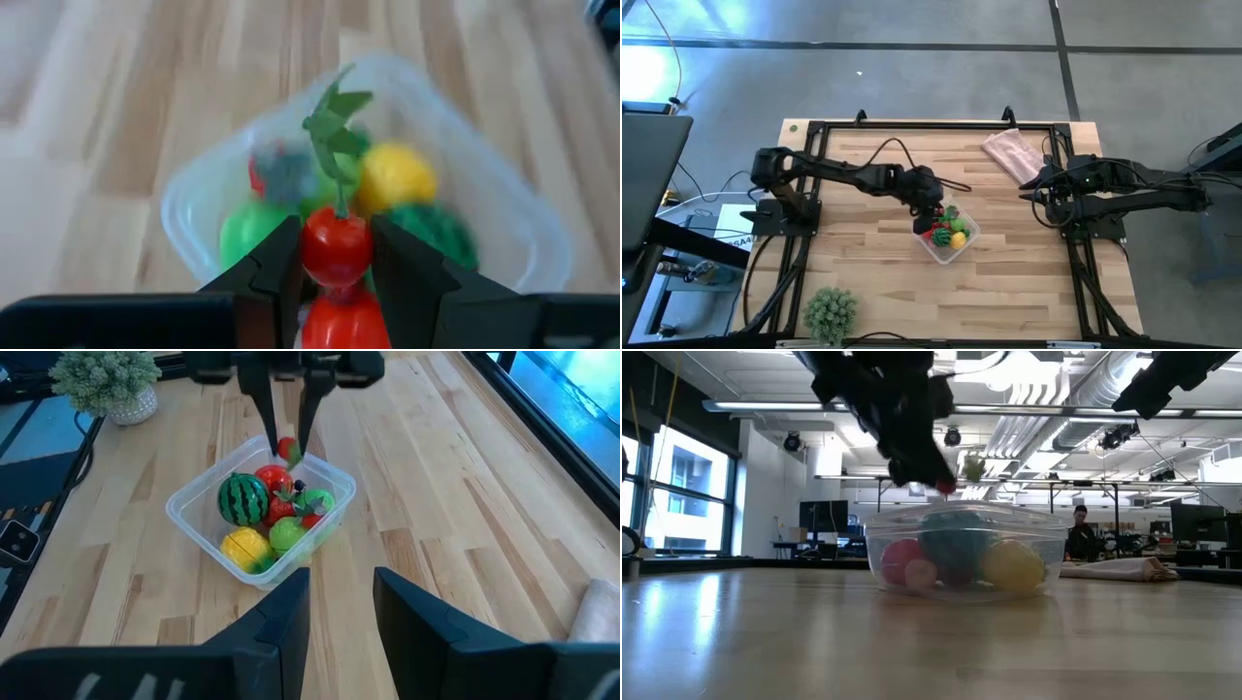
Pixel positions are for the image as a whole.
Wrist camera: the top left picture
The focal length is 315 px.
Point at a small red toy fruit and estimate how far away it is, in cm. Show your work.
Location: (336, 245)
Endpoints: (334, 287), (338, 217)
Apparent span = √((338 - 334)² + (287 - 217)²) = 70 px
Physical span ≈ 2.1 cm
Distance from the camera = focal length · physical span / apparent span = 315 · 2.1 / 70 = 9.4 cm
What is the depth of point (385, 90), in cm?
28.9
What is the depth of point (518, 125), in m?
0.31
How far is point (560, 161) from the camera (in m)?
0.30
